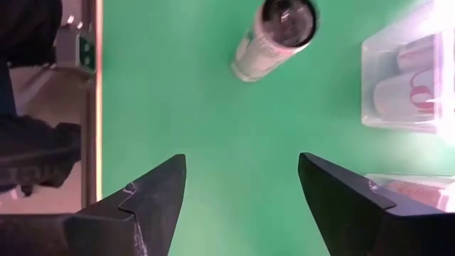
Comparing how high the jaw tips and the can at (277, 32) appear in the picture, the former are lower.
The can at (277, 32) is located 15.2 centimetres from the end effector's fingertips.
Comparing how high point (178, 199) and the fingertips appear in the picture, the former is lower.
